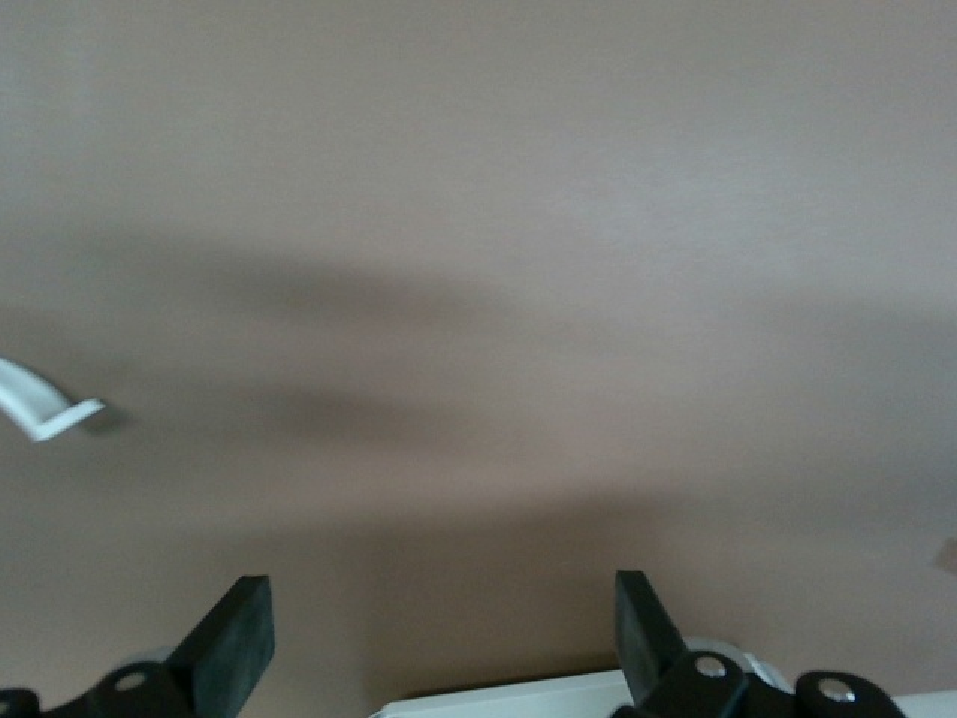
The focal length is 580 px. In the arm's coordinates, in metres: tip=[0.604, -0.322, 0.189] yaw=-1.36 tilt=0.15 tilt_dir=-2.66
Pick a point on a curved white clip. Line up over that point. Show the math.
Curved white clip: at (32, 403)
Spot straight below the gripper: (452, 393)
Error right in the picture ≈ -0.241 m
Error up in the picture ≈ 0.006 m
Picture right, in the arm's axes = (cos(yaw), sin(yaw)) = (cos(-1.36), sin(-1.36)) = (0.209, -0.978)
Picture up, in the arm's axes = (-sin(yaw), cos(yaw)) = (0.978, 0.209)
Move = error right × picture right + error up × picture up = -0.241 × (0.209, -0.978) + 0.006 × (0.978, 0.209) = (-0.045, 0.237) m
Target = tip + move = (0.604, -0.322) + (-0.045, 0.237) = (0.559, -0.085) m
Distance to move = √((-0.045)² + 0.237²) = 0.241 m
Lined up to begin with (within 0.02 m)? 0.241 ≥ 0.02, so no
